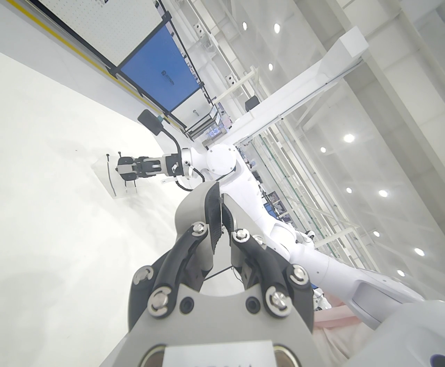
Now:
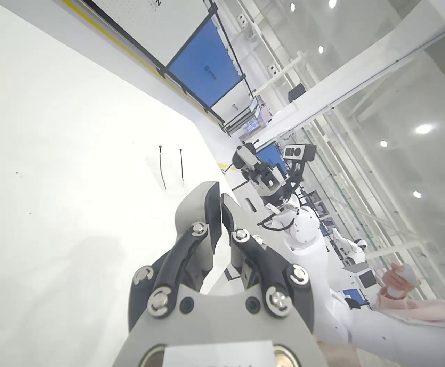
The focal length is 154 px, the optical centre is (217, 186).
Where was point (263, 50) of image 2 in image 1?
[220, 61]
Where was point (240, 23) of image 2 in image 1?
[197, 32]
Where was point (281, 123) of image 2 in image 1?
[240, 130]
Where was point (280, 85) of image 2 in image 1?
[238, 94]
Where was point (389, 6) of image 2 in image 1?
[317, 39]
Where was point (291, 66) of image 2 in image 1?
[246, 79]
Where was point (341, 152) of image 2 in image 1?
[292, 156]
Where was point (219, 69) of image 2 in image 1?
[178, 76]
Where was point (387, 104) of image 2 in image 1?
[322, 116]
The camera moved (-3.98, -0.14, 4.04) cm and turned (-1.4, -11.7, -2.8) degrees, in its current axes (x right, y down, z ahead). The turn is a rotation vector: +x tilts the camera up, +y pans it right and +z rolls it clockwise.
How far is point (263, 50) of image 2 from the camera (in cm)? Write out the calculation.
In image 1: (220, 61)
Lens distortion: small
Corrected for the turn = (220, 61) rotated by (1.4, 11.7, 2.8) degrees = (259, 52)
Parallax in x = 259 - 263 = -4 px, too small to triangulate
Depth by eye ≈ 363.1 cm
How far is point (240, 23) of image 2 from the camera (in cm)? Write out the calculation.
In image 1: (197, 32)
Lens distortion: small
Corrected for the turn = (197, 32) rotated by (1.4, 11.7, 2.8) degrees = (236, 24)
Parallax in x = 236 - 240 = -4 px, too small to triangulate
Depth by eye ≈ 348.3 cm
